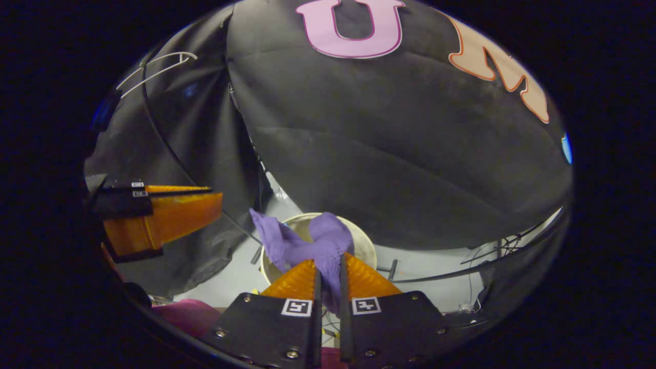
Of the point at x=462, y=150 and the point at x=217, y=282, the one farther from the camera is the point at x=217, y=282.
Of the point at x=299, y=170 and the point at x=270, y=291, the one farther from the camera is the point at x=299, y=170.
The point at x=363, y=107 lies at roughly 37.2 cm from the camera.
